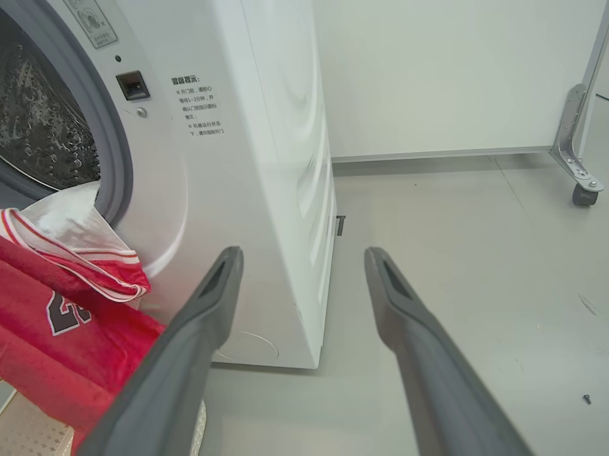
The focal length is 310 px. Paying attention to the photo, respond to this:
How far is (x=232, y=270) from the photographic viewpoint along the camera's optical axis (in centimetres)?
9.7

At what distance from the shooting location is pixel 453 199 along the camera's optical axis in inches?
35.63

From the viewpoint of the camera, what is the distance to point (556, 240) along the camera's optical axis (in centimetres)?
72.4

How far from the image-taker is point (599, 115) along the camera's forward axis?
3.861 ft

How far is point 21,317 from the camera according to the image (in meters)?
0.277

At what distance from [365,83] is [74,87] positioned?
735mm

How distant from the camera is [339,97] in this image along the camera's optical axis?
34.97 inches

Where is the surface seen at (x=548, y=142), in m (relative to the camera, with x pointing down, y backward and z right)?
(-0.237, -0.883, 0.669)

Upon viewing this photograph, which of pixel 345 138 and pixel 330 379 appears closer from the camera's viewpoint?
pixel 330 379

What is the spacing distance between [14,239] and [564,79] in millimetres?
1116

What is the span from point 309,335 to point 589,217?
0.773m

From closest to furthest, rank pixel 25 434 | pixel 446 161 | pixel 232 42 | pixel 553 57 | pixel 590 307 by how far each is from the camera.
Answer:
pixel 232 42 → pixel 25 434 → pixel 590 307 → pixel 553 57 → pixel 446 161

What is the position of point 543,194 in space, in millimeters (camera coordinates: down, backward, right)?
(-92, -864, 646)

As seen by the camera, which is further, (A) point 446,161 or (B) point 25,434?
(A) point 446,161

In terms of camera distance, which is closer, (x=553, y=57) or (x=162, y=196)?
(x=162, y=196)

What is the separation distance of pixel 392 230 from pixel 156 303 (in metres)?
0.609

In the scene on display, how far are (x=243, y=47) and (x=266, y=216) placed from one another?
14.6 cm

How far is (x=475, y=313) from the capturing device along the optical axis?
23.79 inches

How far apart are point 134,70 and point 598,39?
974 millimetres

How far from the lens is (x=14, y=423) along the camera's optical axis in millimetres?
416

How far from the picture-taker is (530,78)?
0.793 metres

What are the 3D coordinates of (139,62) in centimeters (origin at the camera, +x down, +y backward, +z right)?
(-13.7, -25.4, -13.7)

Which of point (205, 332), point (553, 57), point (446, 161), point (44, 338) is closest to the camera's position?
point (205, 332)
